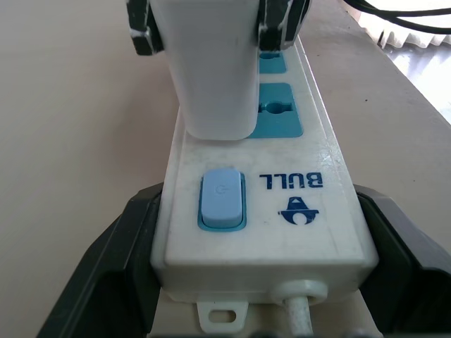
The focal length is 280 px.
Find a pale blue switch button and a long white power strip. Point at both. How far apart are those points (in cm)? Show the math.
Pale blue switch button: at (221, 200), depth: about 7.8 cm
Long white power strip: at (284, 260), depth: about 6.7 cm
Offset in the image plane: about 2.0 cm
Depth offset = 7.8 - 6.7 = 1.1 cm
Total distance = sqrt(offset in the image plane^2 + depth offset^2) = sqrt(2.0^2 + 1.1^2) = 2.3 cm
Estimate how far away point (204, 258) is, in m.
0.069
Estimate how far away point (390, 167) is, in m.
0.132
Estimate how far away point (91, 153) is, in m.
0.135
